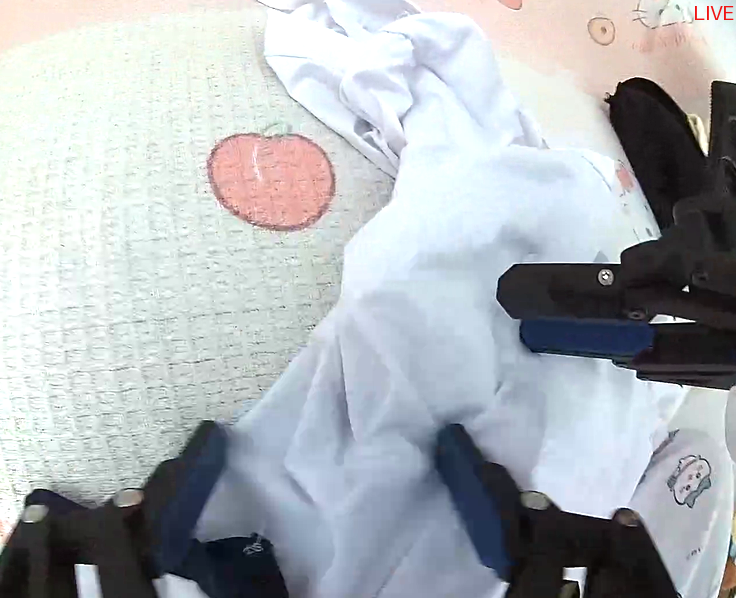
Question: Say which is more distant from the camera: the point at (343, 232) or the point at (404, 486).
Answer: the point at (343, 232)

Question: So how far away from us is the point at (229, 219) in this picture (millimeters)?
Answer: 152 millimetres

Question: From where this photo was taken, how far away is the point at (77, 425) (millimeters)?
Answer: 106 millimetres

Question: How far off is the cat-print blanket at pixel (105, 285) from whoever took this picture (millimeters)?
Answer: 123 millimetres

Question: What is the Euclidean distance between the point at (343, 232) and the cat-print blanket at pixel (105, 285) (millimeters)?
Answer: 115 millimetres

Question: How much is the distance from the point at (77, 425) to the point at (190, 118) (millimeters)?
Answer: 161 millimetres

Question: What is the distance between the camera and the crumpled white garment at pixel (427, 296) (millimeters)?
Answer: 134 millimetres

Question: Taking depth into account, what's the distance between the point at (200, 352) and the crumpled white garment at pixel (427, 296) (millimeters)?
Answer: 96 millimetres

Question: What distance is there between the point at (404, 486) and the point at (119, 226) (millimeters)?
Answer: 164 millimetres

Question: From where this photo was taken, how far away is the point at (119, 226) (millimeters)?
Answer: 130 millimetres

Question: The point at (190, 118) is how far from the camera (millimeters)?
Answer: 155 millimetres

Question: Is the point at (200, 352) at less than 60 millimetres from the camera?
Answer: no

